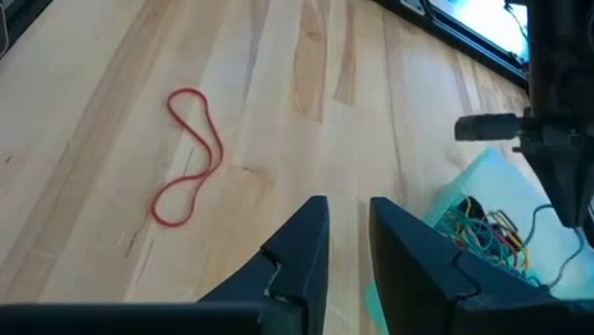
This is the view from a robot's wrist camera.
Question: What depth does the camera see the spot at pixel [418, 226] at? Roughly is fine.
Answer: around 0.09 m

Question: What depth does the camera see the spot at pixel [230, 257] at? Roughly is fine.
Answer: around 0.32 m

Question: What depth does the camera see the spot at pixel [109, 206] at? Roughly is fine.
Answer: around 0.30 m

Question: What depth does the camera see the spot at pixel [53, 259] at? Roughly is fine.
Answer: around 0.26 m

Question: What depth does the camera see the spot at pixel [408, 186] at? Roughly is fine.
Answer: around 0.46 m

